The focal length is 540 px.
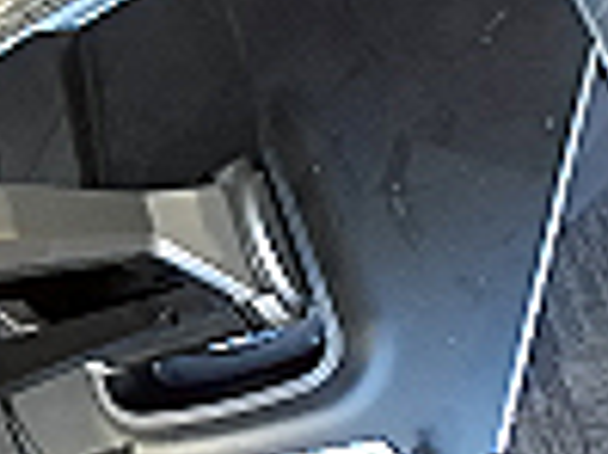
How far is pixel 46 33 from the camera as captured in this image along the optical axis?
529mm

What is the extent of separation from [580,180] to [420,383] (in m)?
0.189

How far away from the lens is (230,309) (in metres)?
0.334

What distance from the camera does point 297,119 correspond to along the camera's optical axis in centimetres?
43.8

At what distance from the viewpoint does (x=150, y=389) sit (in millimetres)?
466

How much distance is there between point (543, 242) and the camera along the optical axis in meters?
0.386

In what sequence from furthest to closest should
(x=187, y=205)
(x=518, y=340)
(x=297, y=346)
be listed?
(x=297, y=346) > (x=518, y=340) > (x=187, y=205)

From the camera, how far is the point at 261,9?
45.9 cm

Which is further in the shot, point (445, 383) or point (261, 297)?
point (445, 383)

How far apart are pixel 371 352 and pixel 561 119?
20.5 centimetres

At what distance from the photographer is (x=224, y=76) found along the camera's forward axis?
0.494m

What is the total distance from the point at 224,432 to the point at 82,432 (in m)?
0.144

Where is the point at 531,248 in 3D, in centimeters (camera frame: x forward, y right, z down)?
(38.8, 14.9, 1.4)

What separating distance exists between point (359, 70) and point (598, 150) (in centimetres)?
17.8

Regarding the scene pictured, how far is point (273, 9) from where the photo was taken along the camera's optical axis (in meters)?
0.455

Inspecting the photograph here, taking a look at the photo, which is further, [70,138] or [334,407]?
[70,138]

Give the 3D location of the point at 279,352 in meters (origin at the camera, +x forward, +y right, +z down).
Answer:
(0.458, -0.022, 0.107)

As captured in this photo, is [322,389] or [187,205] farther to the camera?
[322,389]

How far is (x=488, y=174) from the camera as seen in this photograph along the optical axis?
0.398 metres

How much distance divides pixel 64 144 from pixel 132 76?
0.325 feet

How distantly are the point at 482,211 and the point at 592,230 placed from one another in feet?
1.122

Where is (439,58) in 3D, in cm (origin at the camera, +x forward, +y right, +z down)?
(41.4, 9.7, -12.4)

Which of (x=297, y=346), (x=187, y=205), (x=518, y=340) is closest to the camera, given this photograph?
(x=187, y=205)
